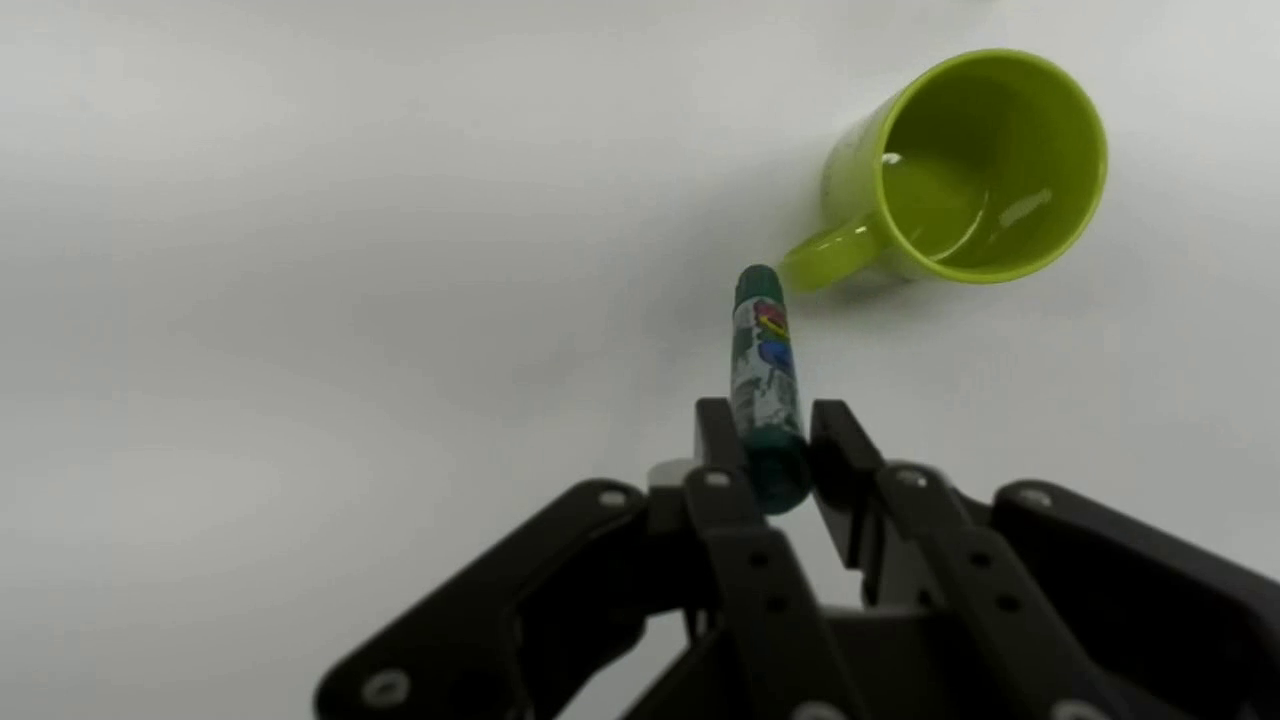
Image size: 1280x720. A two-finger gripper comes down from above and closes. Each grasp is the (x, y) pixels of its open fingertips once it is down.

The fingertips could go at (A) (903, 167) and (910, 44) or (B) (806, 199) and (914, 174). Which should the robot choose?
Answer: B

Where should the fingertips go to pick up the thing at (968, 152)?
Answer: [[881, 284], [909, 220]]

